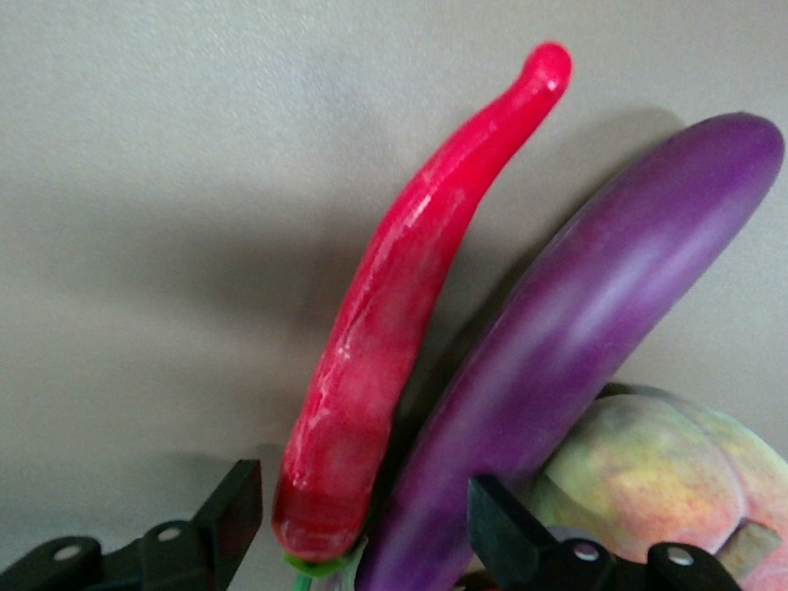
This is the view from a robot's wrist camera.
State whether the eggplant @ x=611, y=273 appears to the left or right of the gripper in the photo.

right

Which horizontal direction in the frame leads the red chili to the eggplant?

right

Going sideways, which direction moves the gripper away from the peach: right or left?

left

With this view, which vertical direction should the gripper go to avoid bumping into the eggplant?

down

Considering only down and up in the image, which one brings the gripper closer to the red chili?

up

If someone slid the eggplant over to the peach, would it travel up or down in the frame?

down

